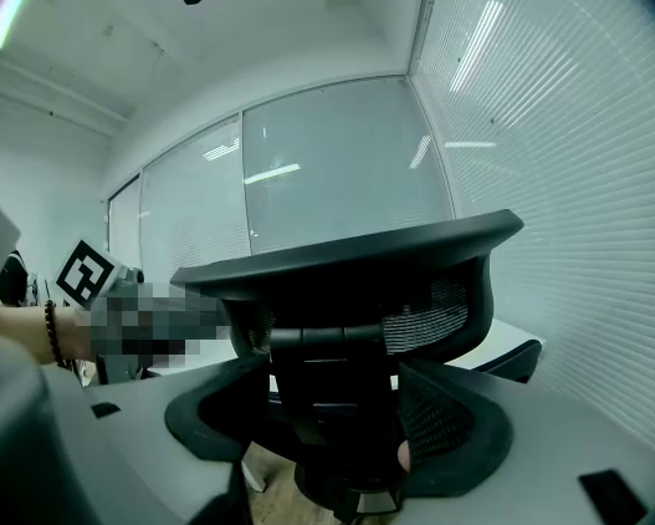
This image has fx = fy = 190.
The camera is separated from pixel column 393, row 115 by 100 cm.
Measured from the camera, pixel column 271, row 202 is 112 cm away.
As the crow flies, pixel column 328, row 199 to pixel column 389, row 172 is 39 cm.
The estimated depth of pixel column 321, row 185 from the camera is 107 cm.
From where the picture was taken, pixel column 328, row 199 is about 106 cm away.
